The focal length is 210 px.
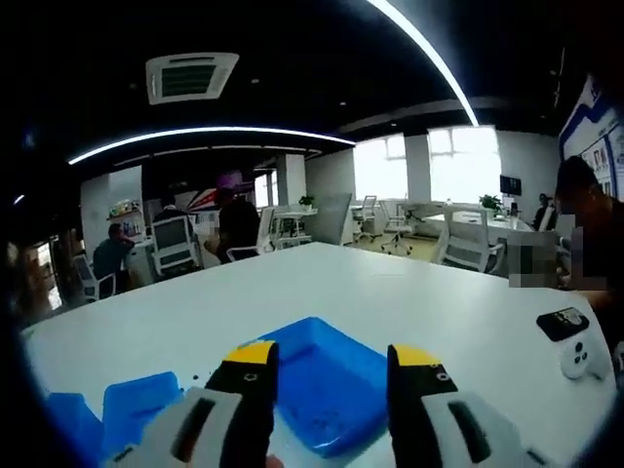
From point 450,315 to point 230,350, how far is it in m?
0.403

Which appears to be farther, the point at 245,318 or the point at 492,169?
the point at 492,169

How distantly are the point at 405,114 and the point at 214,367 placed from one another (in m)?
4.450

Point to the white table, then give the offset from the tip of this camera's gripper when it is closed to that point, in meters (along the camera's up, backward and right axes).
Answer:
[419, 302], offset (-0.053, -0.276, 0.199)

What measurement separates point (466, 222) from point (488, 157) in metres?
3.023

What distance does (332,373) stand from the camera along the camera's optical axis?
9.37 inches

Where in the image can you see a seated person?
(590, 244)

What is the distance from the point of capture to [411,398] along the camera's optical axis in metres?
0.061

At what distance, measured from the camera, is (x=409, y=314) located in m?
0.362

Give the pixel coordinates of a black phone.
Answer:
(561, 323)

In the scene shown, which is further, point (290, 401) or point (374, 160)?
point (374, 160)

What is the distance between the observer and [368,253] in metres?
0.792

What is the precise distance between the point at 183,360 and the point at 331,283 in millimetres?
400

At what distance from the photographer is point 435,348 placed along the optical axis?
0.259m

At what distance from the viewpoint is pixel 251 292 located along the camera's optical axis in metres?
0.502

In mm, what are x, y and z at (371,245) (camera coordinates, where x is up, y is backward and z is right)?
(171, -3871, 848)

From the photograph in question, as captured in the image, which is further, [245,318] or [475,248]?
[475,248]

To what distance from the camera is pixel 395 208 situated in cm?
443.6

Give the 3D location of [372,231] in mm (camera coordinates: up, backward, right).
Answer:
(486, -4337, 975)

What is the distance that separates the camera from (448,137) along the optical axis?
3.378 meters

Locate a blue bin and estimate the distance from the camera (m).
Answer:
(327,388), 0.215 m
